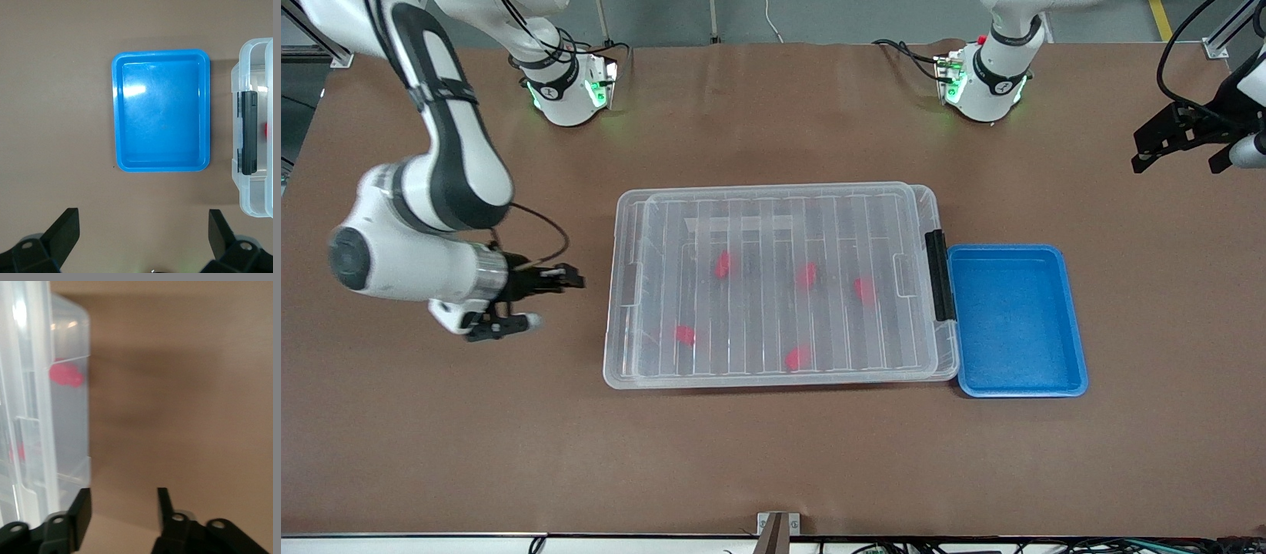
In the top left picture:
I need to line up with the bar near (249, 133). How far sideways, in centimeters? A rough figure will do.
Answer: right: 20 cm
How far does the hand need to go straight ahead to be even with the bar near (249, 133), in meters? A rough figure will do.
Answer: 0.30 m
